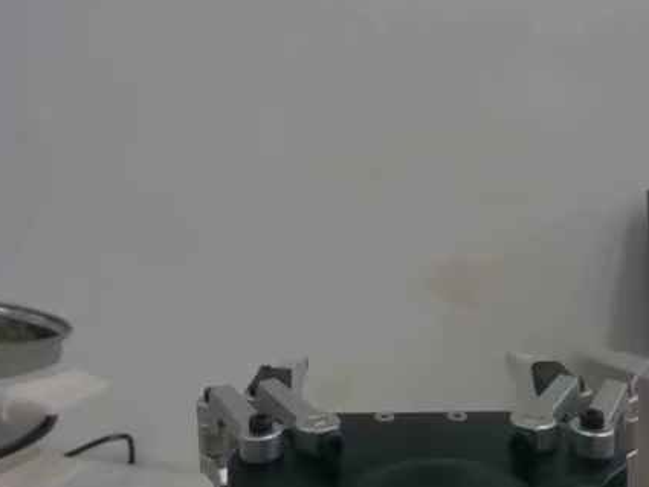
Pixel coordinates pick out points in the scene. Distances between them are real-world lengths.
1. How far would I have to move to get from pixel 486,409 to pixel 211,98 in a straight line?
61 centimetres.
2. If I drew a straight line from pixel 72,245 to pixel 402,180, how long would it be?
47 centimetres.
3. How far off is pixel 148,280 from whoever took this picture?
73 centimetres.
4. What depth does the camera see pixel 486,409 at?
73 centimetres.
